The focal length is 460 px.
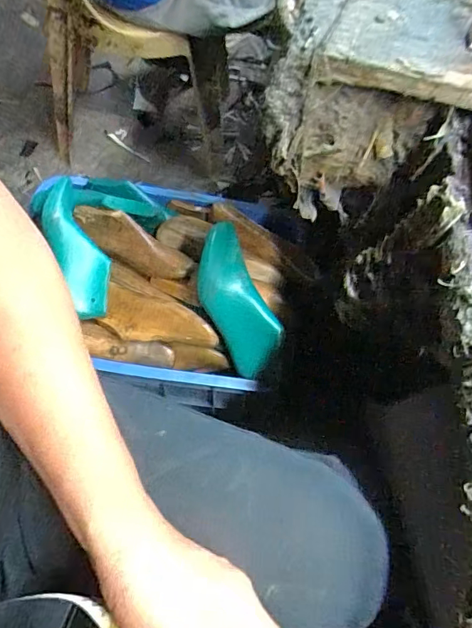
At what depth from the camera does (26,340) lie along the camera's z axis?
0.286 m

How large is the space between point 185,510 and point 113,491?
0.231 ft

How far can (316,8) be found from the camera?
1.324ft

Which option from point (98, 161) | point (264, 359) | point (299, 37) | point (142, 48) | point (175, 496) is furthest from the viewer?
point (98, 161)

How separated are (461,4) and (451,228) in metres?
0.244

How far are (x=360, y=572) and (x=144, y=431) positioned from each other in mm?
184

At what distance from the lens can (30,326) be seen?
0.290 m

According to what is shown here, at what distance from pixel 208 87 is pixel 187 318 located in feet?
2.252

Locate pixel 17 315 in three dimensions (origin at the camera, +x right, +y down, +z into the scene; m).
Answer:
(-0.136, 0.001, 0.286)

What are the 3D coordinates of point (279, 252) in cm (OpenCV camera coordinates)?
(7.4, -10.5, 77.6)

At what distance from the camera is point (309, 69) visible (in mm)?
381

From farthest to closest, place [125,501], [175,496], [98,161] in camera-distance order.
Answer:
[98,161] > [175,496] > [125,501]

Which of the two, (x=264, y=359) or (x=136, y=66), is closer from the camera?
(x=264, y=359)

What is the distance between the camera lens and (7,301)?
28.6 centimetres

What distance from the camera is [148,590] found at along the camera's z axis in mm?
262

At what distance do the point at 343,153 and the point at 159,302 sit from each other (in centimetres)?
36.9

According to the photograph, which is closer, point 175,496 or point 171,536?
point 171,536

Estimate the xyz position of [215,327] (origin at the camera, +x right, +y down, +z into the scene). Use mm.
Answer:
(-30, 20, 686)

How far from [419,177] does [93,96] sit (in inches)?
45.30

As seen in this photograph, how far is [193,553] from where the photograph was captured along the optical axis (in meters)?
0.283

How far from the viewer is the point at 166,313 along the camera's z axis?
69.4cm

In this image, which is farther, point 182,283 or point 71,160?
point 71,160

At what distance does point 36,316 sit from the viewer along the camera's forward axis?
0.295m
